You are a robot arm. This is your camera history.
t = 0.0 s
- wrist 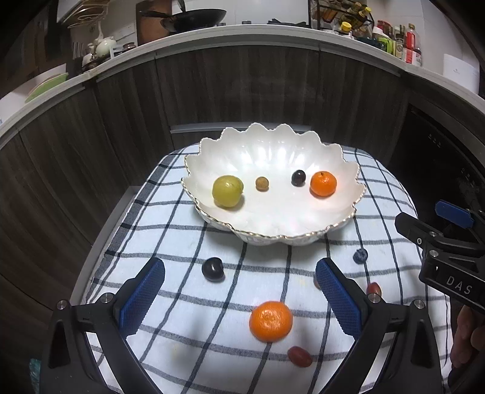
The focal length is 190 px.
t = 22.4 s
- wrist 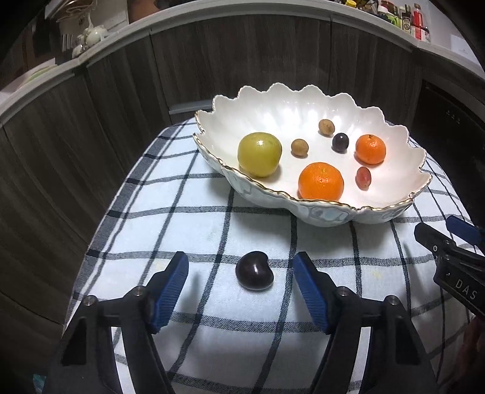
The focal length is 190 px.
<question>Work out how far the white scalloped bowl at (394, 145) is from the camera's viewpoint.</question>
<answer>18.4 cm</answer>
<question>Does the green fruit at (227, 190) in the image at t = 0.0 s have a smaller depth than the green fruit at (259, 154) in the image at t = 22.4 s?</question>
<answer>No</answer>
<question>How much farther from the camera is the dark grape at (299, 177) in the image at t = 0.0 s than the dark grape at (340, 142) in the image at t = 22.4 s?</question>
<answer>9.1 cm</answer>
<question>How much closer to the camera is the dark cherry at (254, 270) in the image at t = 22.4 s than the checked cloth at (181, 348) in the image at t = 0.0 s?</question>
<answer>3.0 cm</answer>
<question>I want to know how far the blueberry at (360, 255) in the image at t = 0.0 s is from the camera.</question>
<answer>21.0 cm</answer>
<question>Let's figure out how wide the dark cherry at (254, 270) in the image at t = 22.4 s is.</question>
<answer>2.4 cm</answer>
